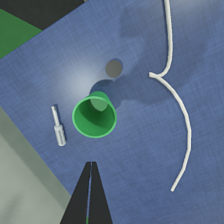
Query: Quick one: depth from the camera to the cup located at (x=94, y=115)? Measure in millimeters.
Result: 275 millimeters
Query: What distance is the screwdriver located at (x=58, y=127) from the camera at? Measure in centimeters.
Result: 28.9 centimeters
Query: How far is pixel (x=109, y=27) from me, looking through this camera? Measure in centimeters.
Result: 24.4 centimeters
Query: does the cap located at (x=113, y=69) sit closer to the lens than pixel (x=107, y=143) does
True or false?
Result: true
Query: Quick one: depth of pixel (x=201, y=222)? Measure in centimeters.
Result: 43.1 centimeters
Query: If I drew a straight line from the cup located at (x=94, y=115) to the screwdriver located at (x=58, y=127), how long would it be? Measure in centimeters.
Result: 8.9 centimeters
